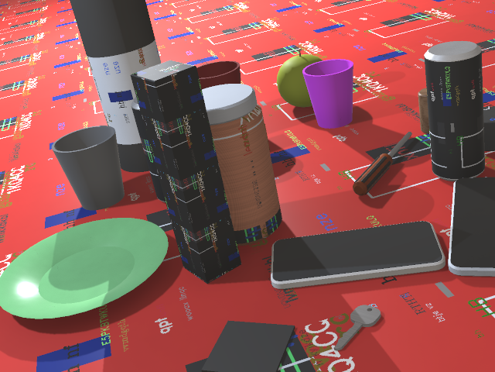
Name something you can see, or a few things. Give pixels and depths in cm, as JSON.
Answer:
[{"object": "can", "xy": [455, 109], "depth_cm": 63.1}, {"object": "cup", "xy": [331, 91], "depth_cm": 82.7}]

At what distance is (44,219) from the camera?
775 millimetres

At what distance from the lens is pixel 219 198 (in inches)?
22.53

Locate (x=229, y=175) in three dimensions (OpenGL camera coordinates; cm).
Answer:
(-1.7, 1.0, -59.8)

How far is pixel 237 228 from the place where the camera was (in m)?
0.62

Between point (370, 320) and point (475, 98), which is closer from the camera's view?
point (370, 320)

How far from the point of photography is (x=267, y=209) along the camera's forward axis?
0.63 meters

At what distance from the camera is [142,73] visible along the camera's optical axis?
0.53 m

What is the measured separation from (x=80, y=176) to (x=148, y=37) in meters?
0.19

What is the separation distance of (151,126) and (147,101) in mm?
23

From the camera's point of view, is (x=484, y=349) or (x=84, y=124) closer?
(x=484, y=349)

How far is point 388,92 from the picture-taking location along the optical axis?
0.94 metres

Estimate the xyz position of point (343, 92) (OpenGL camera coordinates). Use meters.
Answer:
(0.122, 0.119, -0.832)

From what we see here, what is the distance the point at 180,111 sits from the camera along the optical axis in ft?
1.73

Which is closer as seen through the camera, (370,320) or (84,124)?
(370,320)

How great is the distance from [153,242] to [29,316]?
5.46 inches

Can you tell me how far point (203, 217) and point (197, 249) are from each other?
30 mm

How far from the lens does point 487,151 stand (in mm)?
717
